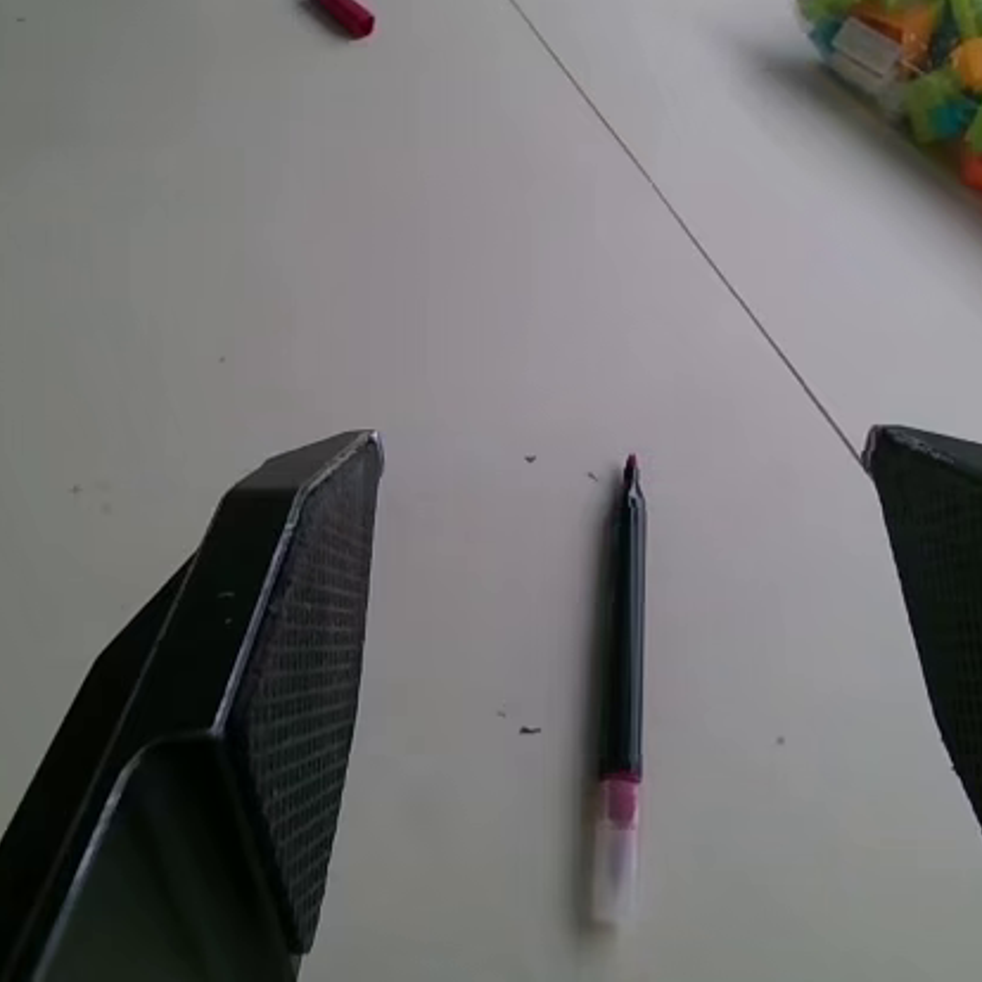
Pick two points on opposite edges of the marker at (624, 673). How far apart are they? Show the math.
Actual size ≈ 12.7 cm
Opposite edges: (613, 924), (634, 457)
Size in the image = √((634 − 613)² + (924 − 457)²) = 467 px
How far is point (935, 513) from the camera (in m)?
0.088
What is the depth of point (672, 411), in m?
0.315
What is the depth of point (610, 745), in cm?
22.6
